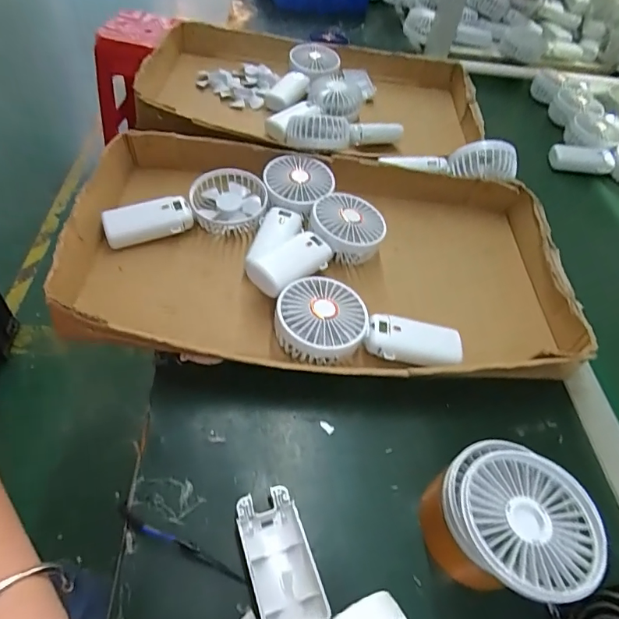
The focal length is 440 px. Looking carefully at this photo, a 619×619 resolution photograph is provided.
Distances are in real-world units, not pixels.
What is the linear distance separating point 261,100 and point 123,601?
691 millimetres

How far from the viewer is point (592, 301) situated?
0.66m

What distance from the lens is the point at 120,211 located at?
19.17 inches

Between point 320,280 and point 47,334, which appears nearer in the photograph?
point 320,280

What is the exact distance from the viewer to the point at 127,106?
1557 millimetres

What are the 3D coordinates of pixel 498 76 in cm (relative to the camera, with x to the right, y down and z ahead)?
(38.6, -47.5, 90.6)

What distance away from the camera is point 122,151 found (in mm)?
552

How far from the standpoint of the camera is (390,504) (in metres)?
0.36

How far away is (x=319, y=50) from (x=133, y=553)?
816 millimetres

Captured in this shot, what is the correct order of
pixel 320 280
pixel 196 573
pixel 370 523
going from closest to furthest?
pixel 196 573, pixel 370 523, pixel 320 280

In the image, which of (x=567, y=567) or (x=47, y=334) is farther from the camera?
(x=47, y=334)

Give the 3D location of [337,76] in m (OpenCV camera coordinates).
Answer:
(0.046, -0.388, 0.740)

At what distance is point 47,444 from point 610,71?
1.52m

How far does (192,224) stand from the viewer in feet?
1.68

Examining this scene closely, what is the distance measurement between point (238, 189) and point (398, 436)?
1.129 feet

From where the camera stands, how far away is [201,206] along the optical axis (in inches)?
21.37

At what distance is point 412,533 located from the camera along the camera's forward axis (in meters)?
0.35

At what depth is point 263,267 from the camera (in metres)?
0.43

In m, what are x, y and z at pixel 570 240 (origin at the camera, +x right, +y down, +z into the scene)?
(0.404, -0.107, 0.688)

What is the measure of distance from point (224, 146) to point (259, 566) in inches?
18.23

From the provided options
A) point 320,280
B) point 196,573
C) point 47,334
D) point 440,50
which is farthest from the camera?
point 47,334

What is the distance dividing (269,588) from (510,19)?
117.0cm

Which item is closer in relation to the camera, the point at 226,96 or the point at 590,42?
the point at 226,96
